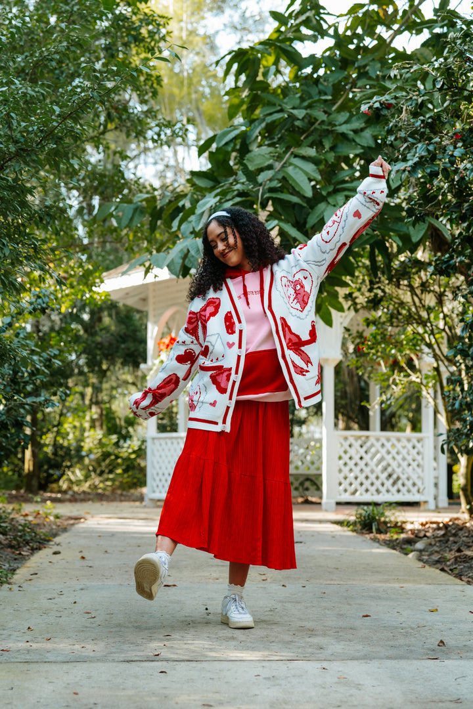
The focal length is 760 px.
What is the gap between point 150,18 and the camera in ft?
25.4

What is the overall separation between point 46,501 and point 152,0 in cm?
1398

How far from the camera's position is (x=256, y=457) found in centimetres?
329

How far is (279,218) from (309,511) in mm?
6629

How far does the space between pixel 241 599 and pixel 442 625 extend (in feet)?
2.90

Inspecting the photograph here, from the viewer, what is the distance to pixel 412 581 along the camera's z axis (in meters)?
4.54

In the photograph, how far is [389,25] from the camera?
5184 millimetres

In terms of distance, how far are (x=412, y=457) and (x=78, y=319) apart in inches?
303

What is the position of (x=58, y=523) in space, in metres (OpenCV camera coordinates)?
(-1.89, 1.79, 8.02)

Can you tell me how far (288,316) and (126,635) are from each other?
1477 millimetres

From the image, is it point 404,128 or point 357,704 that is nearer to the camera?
point 357,704

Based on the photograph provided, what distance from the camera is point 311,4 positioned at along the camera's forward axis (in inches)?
193

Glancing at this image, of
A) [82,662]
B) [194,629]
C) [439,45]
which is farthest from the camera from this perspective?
[439,45]

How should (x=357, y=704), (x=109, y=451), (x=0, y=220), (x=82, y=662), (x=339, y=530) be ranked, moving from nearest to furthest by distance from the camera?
(x=357, y=704) → (x=82, y=662) → (x=0, y=220) → (x=339, y=530) → (x=109, y=451)

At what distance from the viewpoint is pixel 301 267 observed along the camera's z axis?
341 cm

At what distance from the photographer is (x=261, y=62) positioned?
5246 mm

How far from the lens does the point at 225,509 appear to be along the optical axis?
324cm

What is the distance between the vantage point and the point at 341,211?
11.1ft

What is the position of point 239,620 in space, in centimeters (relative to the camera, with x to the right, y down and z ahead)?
(1, 111, 318)

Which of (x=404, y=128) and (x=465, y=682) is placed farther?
(x=404, y=128)

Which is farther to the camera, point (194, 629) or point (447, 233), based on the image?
point (447, 233)

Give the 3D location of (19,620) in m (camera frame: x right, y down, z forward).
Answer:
(-0.96, 1.17, 3.34)
